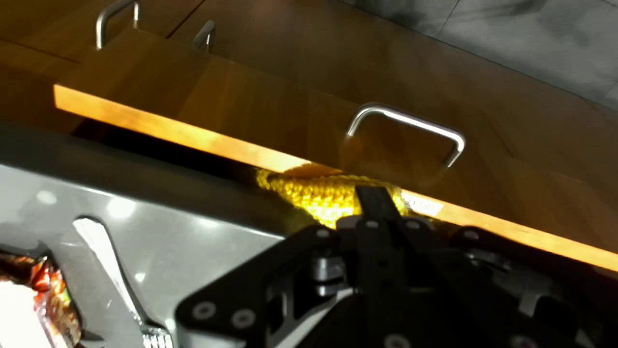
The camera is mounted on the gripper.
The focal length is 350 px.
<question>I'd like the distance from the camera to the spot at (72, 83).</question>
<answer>20.8 cm.</answer>
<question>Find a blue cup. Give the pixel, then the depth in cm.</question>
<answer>I can't answer that: there isn't a blue cup in the photo.</answer>
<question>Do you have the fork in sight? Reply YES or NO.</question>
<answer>YES.</answer>
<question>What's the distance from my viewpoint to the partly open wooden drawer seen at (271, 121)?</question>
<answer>24.9 cm.</answer>
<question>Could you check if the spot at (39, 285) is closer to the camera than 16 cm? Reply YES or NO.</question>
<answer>NO.</answer>
